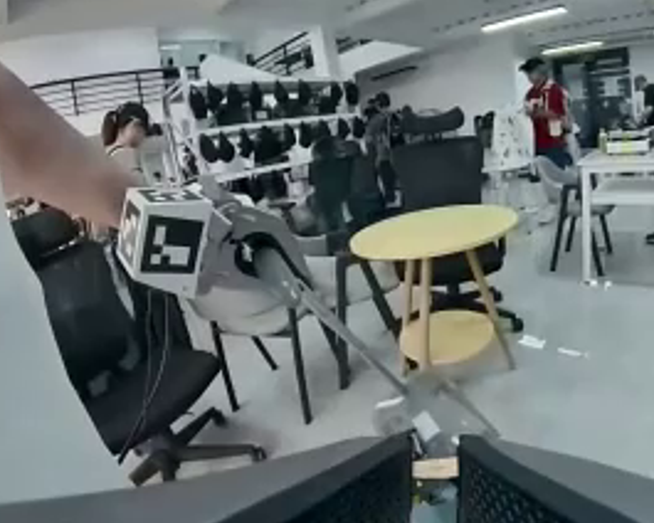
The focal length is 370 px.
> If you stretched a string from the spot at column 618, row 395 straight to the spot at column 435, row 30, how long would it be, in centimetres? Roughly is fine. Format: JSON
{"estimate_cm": 562}
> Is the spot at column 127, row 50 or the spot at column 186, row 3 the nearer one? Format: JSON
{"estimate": "spot at column 186, row 3"}
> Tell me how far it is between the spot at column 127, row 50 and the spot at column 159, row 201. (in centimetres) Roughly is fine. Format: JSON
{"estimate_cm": 902}
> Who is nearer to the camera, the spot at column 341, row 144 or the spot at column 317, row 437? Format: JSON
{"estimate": "spot at column 317, row 437"}
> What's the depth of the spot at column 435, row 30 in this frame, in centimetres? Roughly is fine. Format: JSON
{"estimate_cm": 492}
